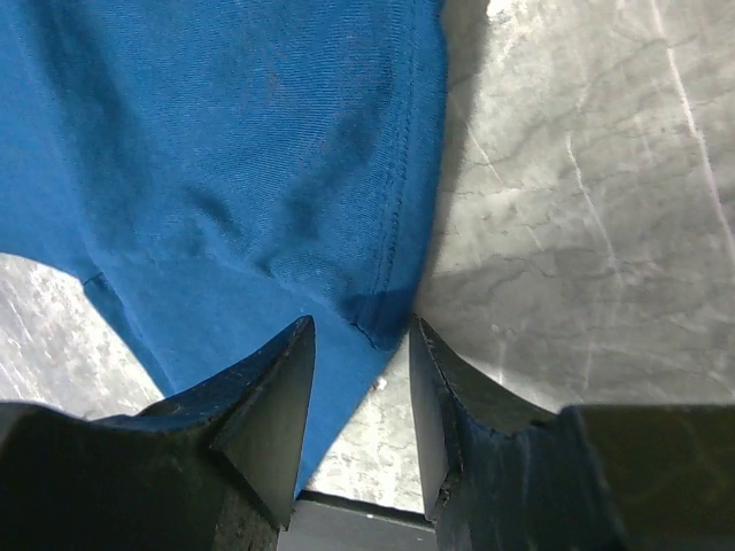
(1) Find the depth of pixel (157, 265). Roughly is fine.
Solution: 8 inches
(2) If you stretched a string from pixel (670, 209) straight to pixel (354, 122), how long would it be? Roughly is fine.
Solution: 3 inches
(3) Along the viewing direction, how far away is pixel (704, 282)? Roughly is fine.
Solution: 4 inches
